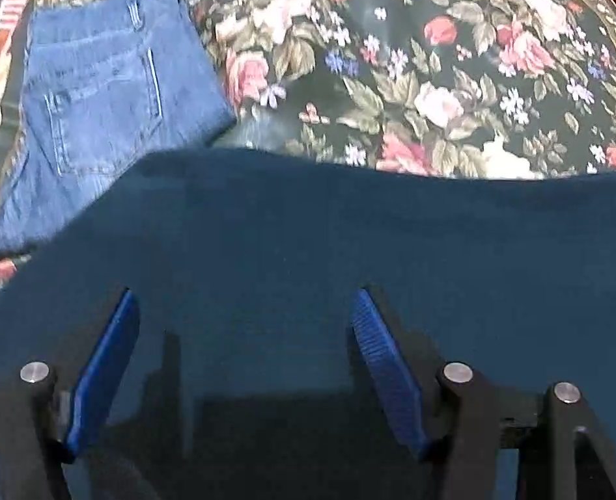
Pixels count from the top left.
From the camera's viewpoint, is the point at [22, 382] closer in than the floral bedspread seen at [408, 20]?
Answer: yep
